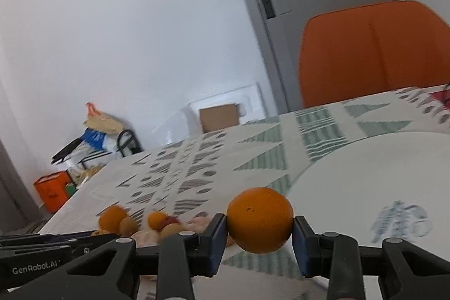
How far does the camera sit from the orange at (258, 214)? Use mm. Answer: That's 122 millimetres.
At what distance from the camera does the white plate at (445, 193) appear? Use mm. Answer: The depth is 225 millimetres.
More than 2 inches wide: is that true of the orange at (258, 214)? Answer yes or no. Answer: no
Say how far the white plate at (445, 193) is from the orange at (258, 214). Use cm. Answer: It comes to 19.7 centimetres.
